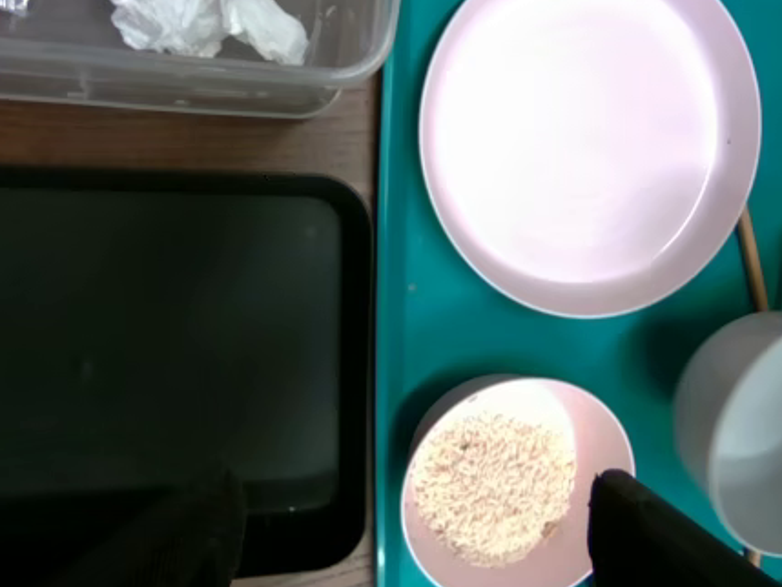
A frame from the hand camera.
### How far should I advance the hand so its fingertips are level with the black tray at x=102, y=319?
17.5cm.

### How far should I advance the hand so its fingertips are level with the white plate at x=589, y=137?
24.7cm.

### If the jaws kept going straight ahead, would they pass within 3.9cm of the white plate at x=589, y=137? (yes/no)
no

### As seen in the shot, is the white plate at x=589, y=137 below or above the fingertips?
In the shot, the white plate at x=589, y=137 is above the fingertips.

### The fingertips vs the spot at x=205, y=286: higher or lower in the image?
In the image, the fingertips appear lower than the spot at x=205, y=286.

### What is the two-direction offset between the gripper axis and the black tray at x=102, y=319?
Move 15.1cm to the left and 6.7cm down.

